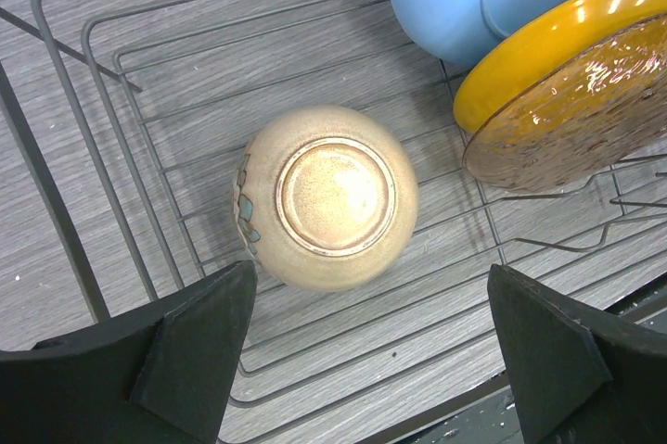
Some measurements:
The fingertips would draw level with the yellow plate seen at [583, 19] after a forward move of 10.0 cm.
The beige bowl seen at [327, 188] lies ahead of the gripper tips, along the gripper axis, by 5.6 cm.
Along where the gripper points, the separation between its tips and the dish rack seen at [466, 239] is 10.3 cm.
With the gripper as reference, the beige bowl sits to the left.
